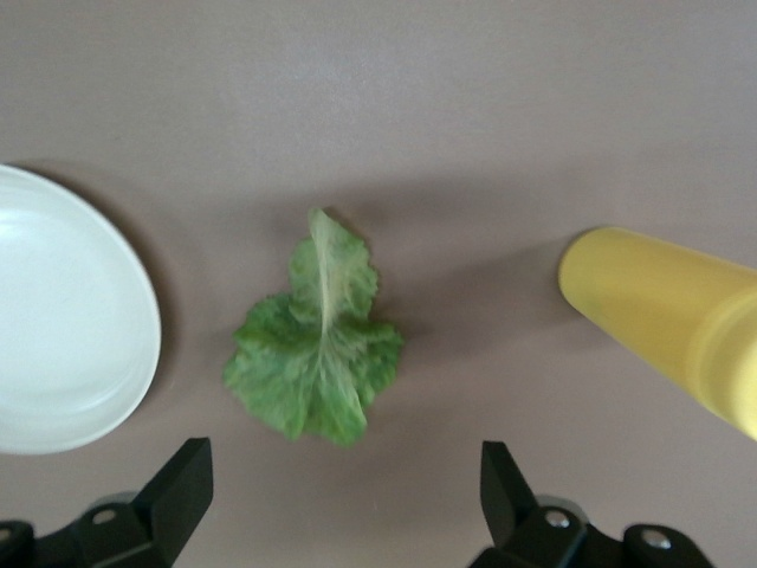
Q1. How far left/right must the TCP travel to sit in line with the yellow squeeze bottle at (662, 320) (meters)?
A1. 0.14 meters right

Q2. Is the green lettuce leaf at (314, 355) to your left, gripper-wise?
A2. yes

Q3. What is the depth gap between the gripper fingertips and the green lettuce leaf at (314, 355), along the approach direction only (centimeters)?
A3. 16 centimeters

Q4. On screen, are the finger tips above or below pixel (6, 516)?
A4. above

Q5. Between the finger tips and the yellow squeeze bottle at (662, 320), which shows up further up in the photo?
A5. the yellow squeeze bottle at (662, 320)

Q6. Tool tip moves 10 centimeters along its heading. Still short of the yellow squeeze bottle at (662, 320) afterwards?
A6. no

